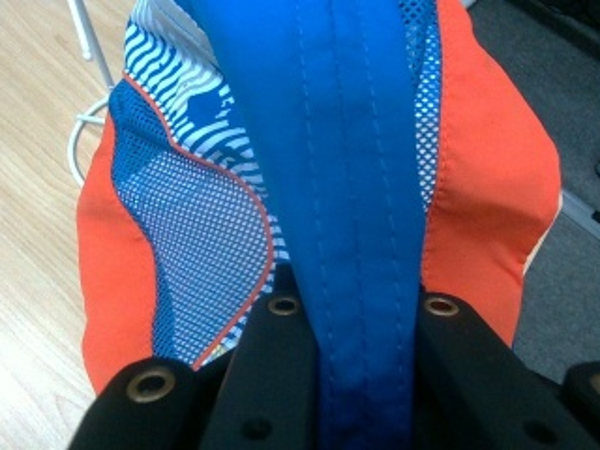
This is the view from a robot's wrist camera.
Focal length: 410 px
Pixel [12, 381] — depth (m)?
0.302 m
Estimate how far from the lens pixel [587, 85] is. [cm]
144.0 cm
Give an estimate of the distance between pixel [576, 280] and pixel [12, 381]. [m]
1.269 m
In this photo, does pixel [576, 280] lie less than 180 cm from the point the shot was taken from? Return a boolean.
True
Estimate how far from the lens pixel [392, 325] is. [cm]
7.3 cm
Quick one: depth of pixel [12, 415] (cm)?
29.4 cm
